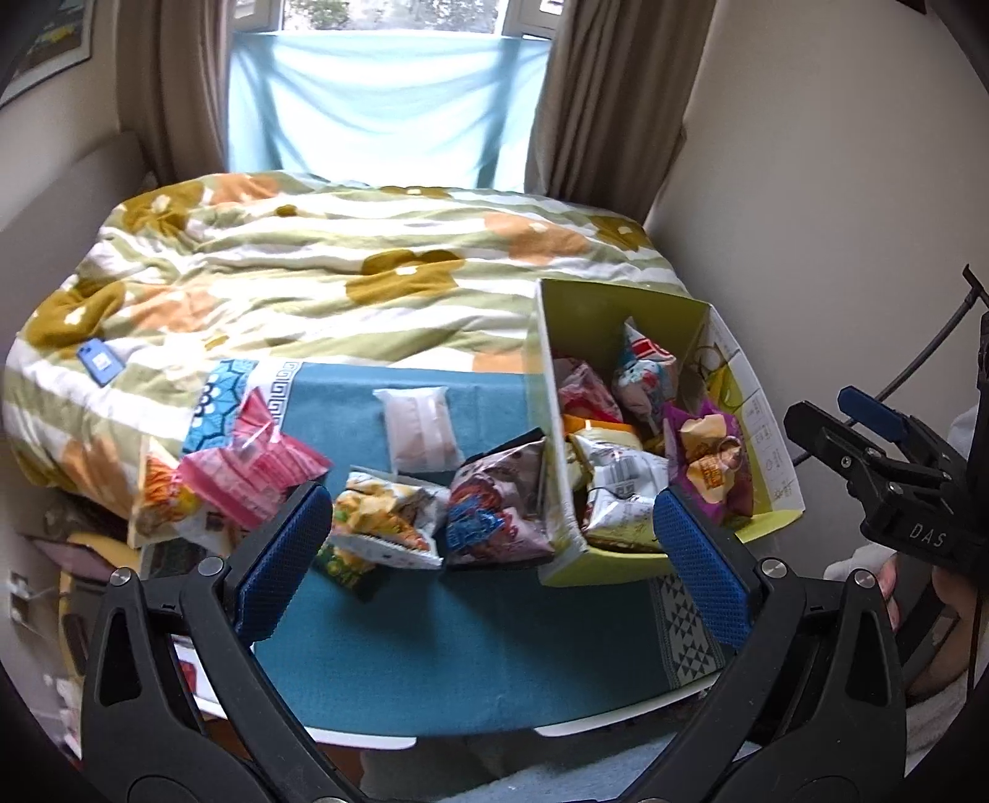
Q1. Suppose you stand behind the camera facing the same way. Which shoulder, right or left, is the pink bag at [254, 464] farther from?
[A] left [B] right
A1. [B] right

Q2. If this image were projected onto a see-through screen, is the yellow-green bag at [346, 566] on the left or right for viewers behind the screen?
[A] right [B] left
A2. [A] right

